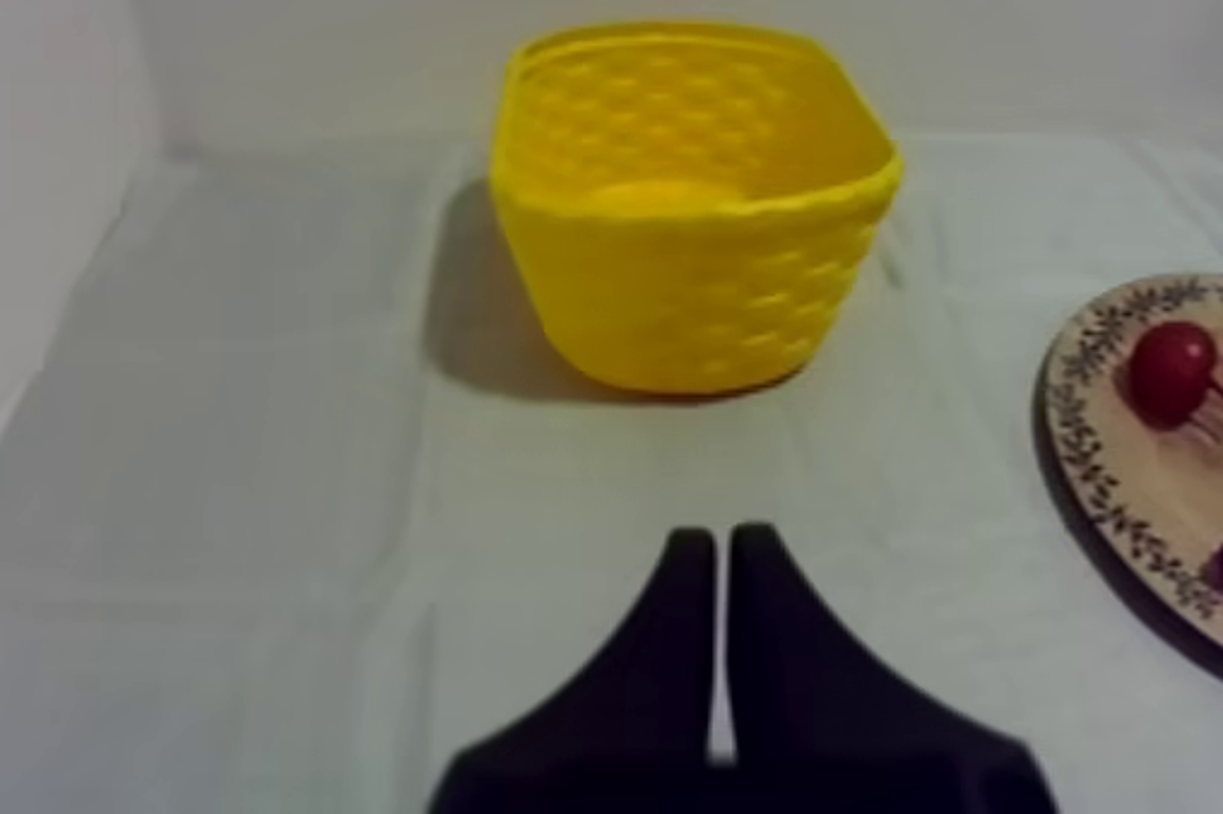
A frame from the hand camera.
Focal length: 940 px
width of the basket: 170 mm
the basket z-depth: 608 mm
